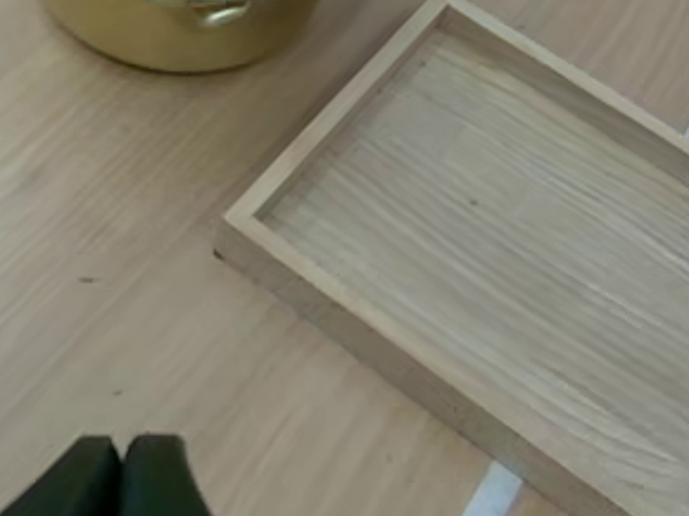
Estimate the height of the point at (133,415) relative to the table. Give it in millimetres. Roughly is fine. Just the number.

0

